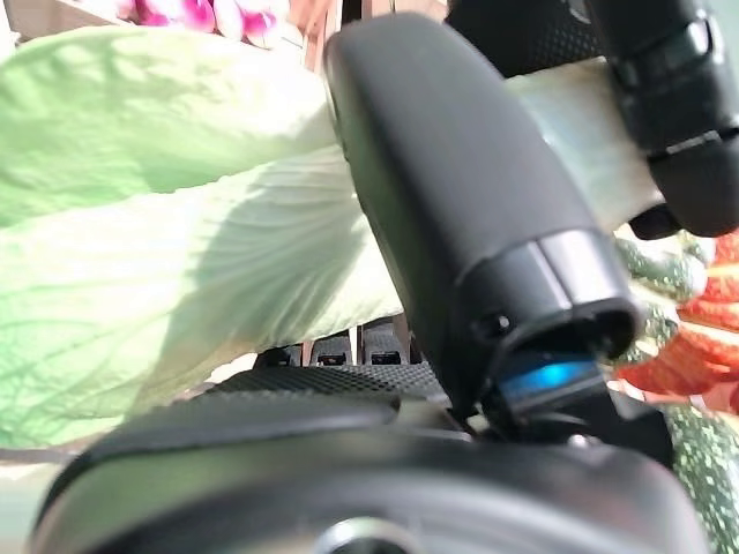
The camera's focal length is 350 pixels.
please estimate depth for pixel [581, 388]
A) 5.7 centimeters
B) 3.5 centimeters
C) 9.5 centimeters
A
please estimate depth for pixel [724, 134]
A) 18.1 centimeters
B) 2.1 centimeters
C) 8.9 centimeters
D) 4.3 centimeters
C
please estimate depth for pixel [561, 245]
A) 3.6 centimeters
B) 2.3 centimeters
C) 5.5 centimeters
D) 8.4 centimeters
C
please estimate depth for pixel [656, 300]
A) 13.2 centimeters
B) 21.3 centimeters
B
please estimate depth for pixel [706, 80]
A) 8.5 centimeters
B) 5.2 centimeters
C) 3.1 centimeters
A
